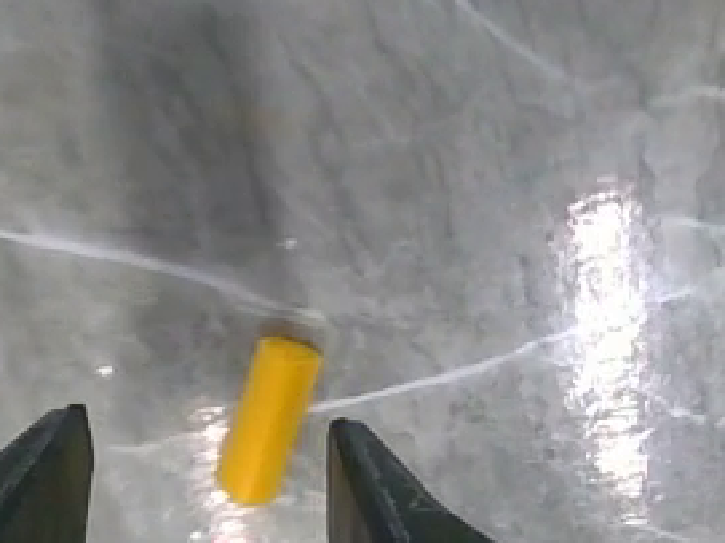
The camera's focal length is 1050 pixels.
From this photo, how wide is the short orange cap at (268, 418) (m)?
0.013 m

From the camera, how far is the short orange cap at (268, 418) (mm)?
196 mm

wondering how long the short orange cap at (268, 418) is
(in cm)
3.6 cm

